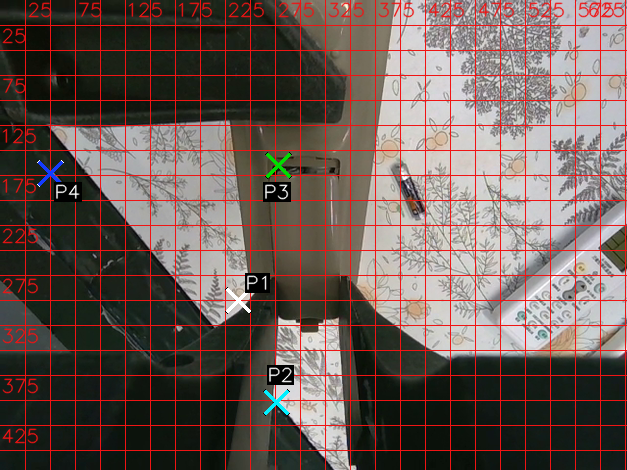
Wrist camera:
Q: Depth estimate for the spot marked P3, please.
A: 12.8 centimetres
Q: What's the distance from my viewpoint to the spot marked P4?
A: 28.5 centimetres
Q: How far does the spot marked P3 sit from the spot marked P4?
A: 24.4 centimetres
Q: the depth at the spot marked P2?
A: 35.1 centimetres
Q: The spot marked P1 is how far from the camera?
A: 31.6 centimetres
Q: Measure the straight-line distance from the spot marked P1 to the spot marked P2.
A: 11.0 centimetres
